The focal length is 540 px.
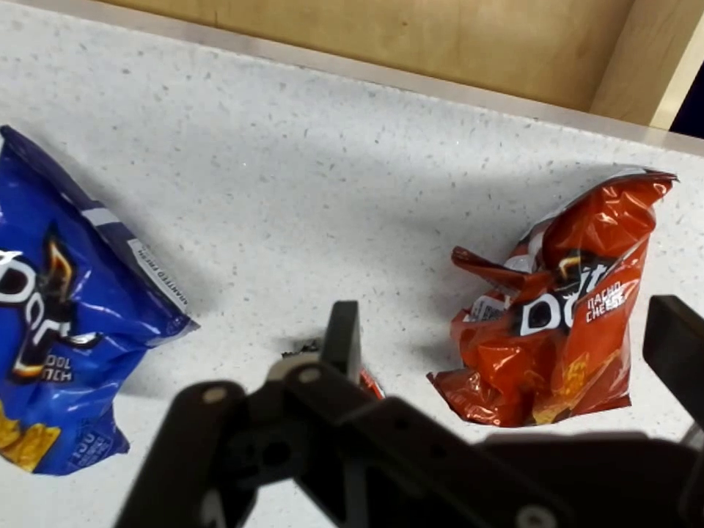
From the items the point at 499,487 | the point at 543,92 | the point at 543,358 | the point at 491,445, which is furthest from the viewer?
the point at 543,92

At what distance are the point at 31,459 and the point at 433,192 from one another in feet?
0.71

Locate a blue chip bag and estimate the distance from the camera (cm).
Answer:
(53, 323), 24.3 cm

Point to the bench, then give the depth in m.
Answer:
[295,204], 0.265 m

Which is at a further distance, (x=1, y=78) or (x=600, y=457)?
(x=1, y=78)

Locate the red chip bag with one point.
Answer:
[566, 315]

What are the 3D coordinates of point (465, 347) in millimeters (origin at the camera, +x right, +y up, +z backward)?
(54, -40, -252)

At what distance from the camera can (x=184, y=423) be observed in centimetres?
10.3

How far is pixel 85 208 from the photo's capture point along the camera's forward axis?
0.834ft

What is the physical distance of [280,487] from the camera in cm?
37.2

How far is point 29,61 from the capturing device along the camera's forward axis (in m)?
0.24

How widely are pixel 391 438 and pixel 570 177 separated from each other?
0.641 ft

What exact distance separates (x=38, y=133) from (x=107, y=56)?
5.3 centimetres

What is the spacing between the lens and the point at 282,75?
234 millimetres

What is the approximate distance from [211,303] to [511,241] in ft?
0.54

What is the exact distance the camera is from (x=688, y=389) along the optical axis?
13.2 centimetres

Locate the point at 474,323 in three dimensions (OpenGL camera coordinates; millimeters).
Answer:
(58, -29, -252)

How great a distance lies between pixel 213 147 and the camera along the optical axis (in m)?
0.25

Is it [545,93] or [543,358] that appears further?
[545,93]

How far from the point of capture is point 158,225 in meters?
0.28
